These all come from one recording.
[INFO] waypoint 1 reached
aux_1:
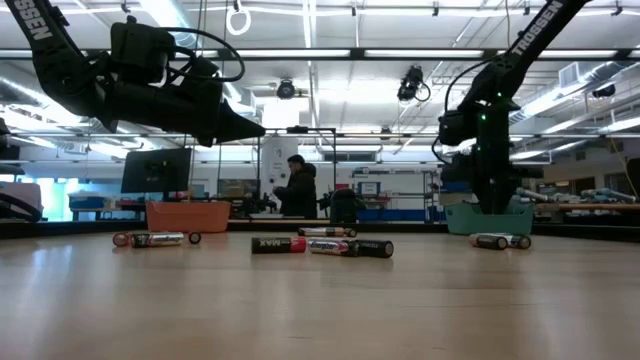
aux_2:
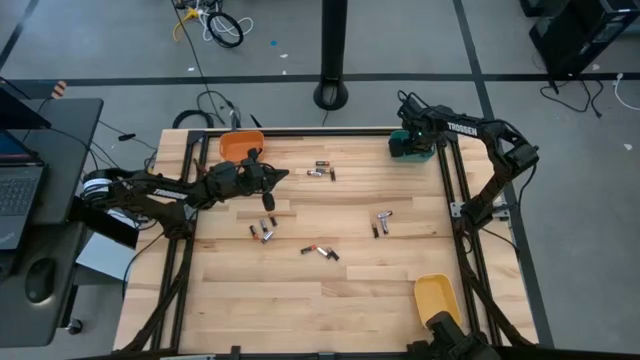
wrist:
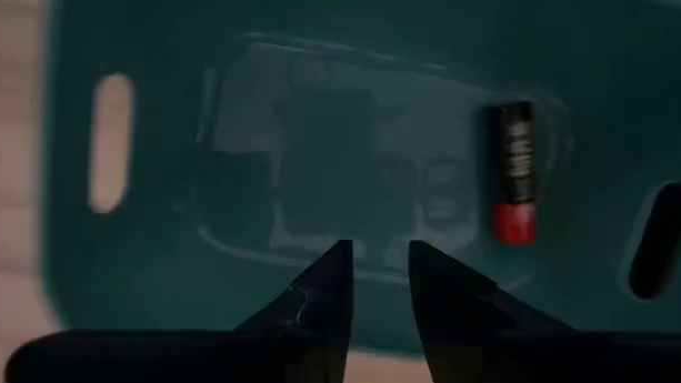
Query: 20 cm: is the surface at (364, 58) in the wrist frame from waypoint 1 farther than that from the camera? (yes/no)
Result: No.
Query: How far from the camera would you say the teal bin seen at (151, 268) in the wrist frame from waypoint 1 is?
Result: Approximately 14.3 cm.
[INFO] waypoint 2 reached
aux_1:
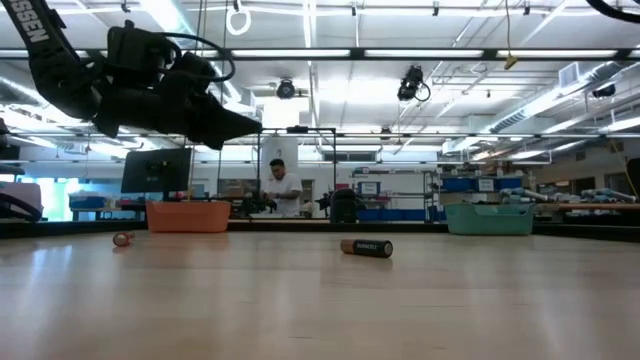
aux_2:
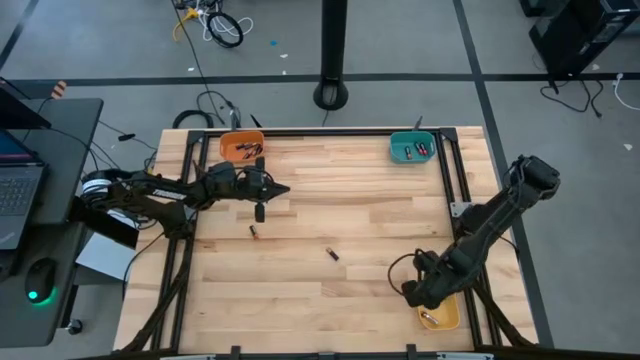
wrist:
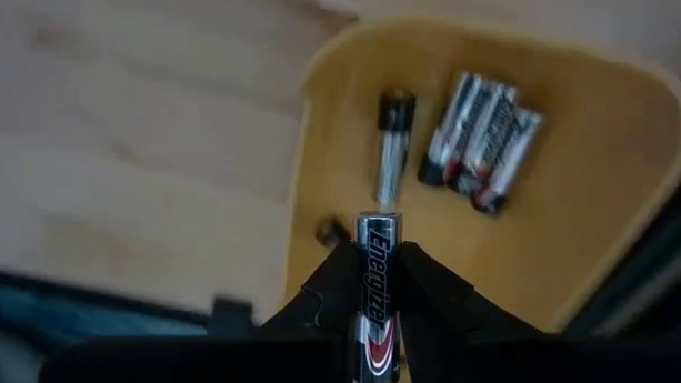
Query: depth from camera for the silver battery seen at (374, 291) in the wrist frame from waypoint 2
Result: Approximately 9.5 cm.
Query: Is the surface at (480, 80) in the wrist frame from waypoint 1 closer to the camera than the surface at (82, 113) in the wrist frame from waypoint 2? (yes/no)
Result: Yes.
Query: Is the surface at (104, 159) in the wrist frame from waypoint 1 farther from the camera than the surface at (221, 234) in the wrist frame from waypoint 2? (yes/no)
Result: No.
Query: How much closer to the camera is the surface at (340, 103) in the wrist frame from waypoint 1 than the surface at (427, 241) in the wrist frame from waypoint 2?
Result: 5.3 cm.
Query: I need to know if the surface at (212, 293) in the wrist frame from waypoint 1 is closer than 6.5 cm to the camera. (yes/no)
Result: No.
